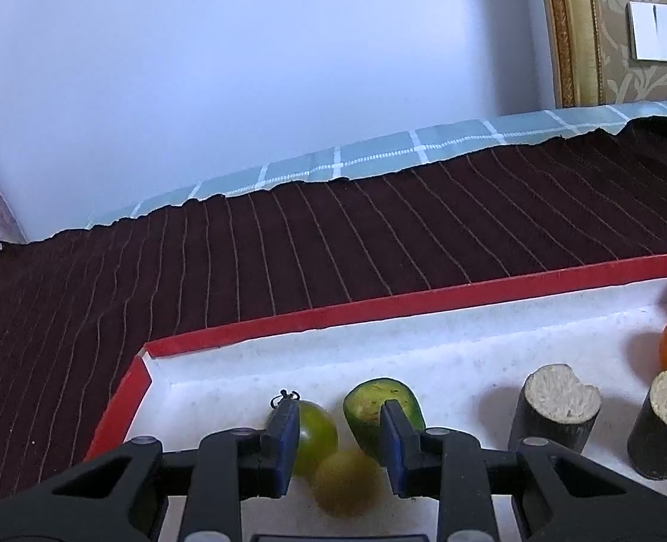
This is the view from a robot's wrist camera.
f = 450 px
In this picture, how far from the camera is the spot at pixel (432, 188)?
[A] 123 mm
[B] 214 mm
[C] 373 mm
[C]

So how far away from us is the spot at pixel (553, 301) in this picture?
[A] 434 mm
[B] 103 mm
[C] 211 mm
[C]

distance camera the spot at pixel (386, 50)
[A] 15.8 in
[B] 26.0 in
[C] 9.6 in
[B]

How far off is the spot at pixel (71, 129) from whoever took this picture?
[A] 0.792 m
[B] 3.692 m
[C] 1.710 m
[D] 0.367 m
[A]

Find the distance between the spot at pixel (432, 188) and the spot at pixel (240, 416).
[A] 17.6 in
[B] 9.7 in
[B]

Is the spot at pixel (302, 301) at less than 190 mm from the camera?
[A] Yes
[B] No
[B]

